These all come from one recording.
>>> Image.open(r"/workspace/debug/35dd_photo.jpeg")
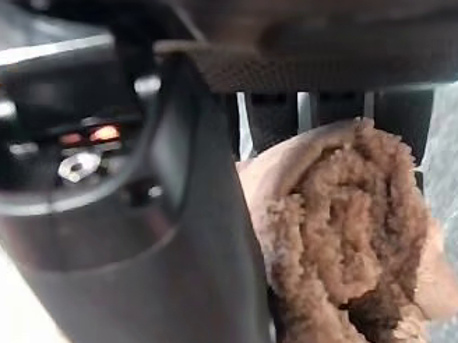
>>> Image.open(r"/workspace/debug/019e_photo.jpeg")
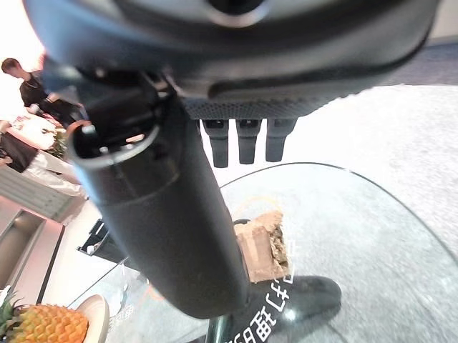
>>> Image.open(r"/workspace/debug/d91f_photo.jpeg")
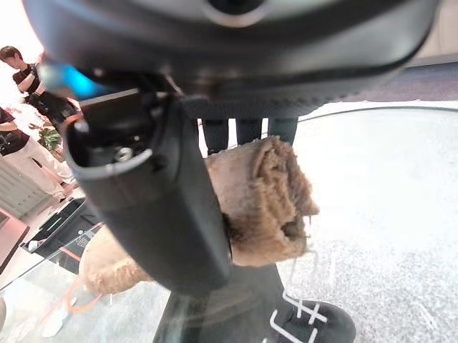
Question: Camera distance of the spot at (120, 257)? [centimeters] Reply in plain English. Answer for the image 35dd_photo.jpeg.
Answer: The depth of the spot at (120, 257) is 6.4 centimeters.

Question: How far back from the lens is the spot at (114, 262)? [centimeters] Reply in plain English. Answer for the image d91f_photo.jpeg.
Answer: The distance from the camera to the spot at (114, 262) is 14.5 centimeters.

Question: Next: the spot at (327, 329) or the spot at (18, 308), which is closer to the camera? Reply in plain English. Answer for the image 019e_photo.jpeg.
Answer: In the depth comparison of the spot at (327, 329) and the spot at (18, 308), the closer one is the spot at (18, 308).

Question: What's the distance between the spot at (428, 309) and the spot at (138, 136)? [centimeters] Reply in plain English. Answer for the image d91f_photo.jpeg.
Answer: Straight-line distance, the spot at (428, 309) to the spot at (138, 136): 49.7 centimeters.

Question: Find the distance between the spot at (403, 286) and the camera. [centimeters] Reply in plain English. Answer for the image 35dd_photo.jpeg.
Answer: The distance from the camera to the spot at (403, 286) is 10.4 centimeters.

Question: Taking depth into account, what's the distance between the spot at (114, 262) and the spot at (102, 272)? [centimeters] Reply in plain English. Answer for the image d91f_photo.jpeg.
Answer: The estimated distance from the spot at (102, 272) to the spot at (114, 262) is 1.4 centimeters.

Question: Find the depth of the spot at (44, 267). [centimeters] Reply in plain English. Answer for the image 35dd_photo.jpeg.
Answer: The camera sees the spot at (44, 267) at a depth of 6.5 centimeters.

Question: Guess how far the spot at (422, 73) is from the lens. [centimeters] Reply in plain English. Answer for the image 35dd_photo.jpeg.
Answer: The range from the camera to the spot at (422, 73) is 7.1 centimeters.

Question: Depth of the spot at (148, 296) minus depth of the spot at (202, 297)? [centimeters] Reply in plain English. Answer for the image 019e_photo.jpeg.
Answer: The additional distance from the camera to the spot at (148, 296), beyond the spot at (202, 297), is 33.5 centimeters.

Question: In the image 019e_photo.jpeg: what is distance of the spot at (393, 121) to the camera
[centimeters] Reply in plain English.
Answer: Looking through the camera, the spot at (393, 121) is about 70.1 centimeters away.

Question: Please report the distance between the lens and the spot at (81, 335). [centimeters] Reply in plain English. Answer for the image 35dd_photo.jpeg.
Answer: The spot at (81, 335) lies at roughly 7.5 centimeters from the camera.

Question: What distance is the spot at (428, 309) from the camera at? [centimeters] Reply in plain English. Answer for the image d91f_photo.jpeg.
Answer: The spot at (428, 309) is at a depth of 33.9 centimeters.

